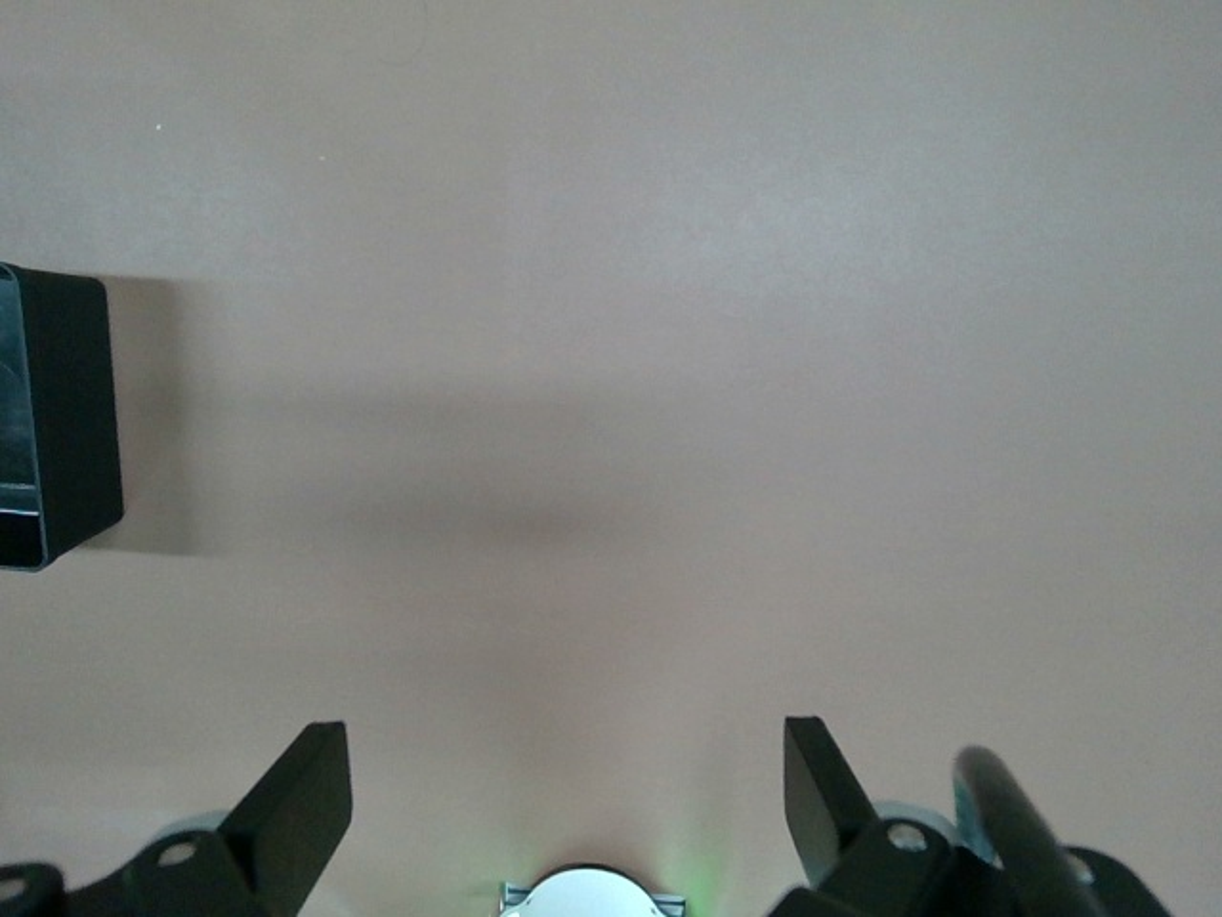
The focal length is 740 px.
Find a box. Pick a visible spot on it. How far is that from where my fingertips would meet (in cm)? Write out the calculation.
Where the fingertips would meet: at (567, 730), depth ~ 16.4 cm
Box: at (60, 421), depth ~ 58.2 cm
Ahead = object depth - fingertip depth = 58.2 - 16.4 = 41.8 cm
Right of the fingertips ~ -43.2 cm
Down from the fingertips ~ -9.2 cm
Total distance = sqrt(ahead**2 + right**2 + down**2) = sqrt(41.8**2 + (-43.2)**2 + (-9.2)**2) = 60.8 cm
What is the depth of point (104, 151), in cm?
62.0
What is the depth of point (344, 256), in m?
0.627
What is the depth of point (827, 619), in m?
0.671
